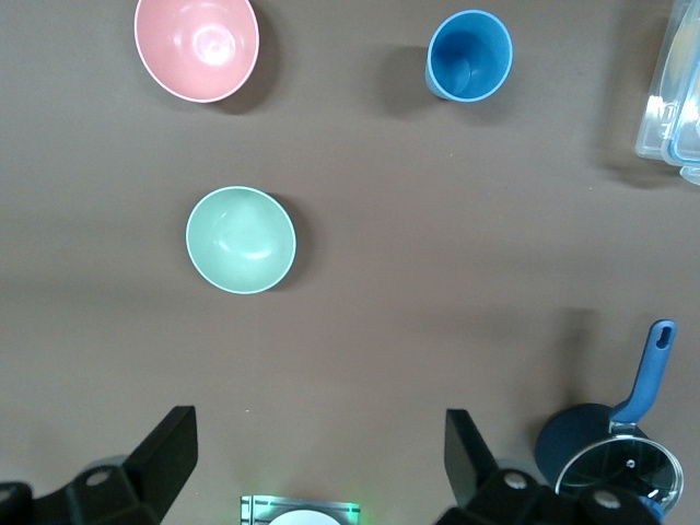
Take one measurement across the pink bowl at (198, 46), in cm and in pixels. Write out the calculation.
Real size ≈ 13.1 cm
Opposite edges: (138, 51), (257, 51)
Size in pixels = 257 - 138 = 119 px
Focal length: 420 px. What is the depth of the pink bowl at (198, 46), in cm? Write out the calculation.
Distance from the camera = focal length · real size / size in pixels = 420 · 13.1 / 119 = 46.2 cm
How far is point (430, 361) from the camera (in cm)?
62.5
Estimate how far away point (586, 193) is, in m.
0.556
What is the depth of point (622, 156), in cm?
54.3
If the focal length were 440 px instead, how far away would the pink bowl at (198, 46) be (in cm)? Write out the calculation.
Distance from the camera = focal length · real size / size in pixels = 440 · 13.1 / 119 = 48.4 cm
